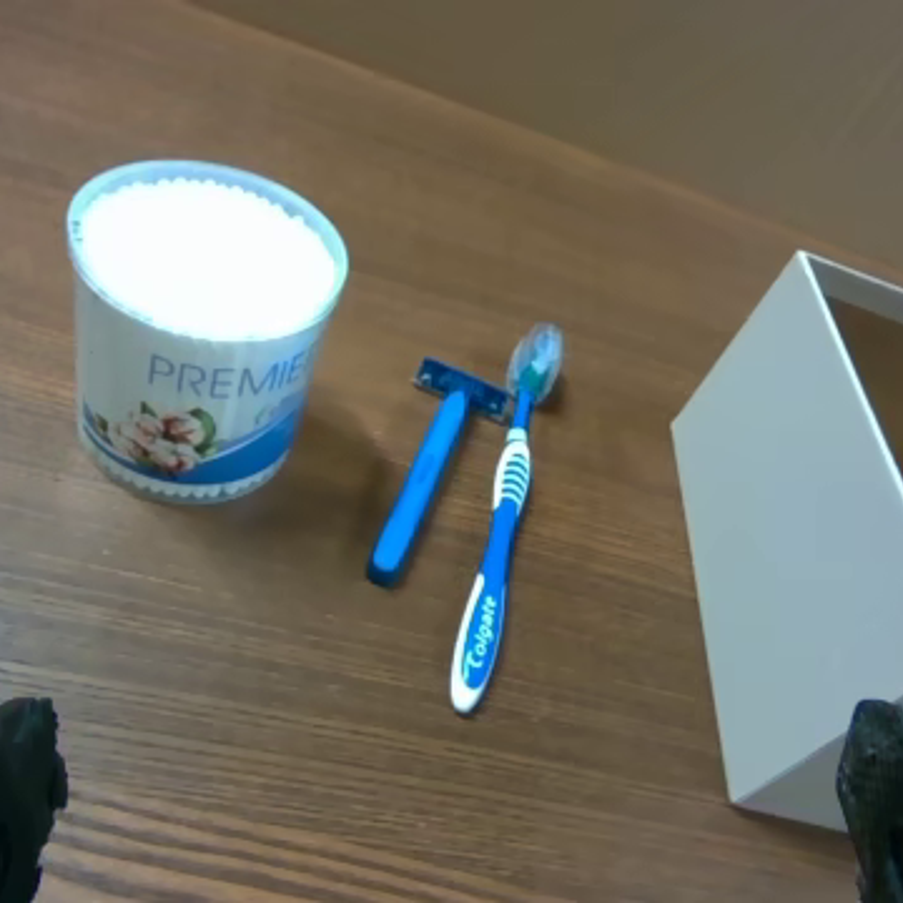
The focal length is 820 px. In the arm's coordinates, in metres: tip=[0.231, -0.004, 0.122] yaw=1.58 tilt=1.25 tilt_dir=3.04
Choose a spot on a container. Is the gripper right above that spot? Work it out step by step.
Container: at (803, 578)
Spot straight below the gripper: below the image
Error right in the image ≈ 0.145 m
Error up in the image ≈ 0.111 m
Image right, in the arm's axes = (cos(yaw), sin(yaw)) = (cos(1.58), sin(1.58)) = (-0.009, 1.000)
Image up, in the arm's axes = (-sin(yaw), cos(yaw)) = (-1.000, -0.009)
Move = error right · image right + error up · image up = 0.145 · (-0.009, 1.000) + 0.111 · (-1.000, -0.009) = (-0.112, 0.144) m
New position = tip + move = (0.231, -0.004) + (-0.112, 0.144) = (0.119, 0.140) m
Length of the move = √((-0.112)² + 0.144²) = 0.182 m
Lined up (within 0.02 m)? 0.182 ≥ 0.02, so no
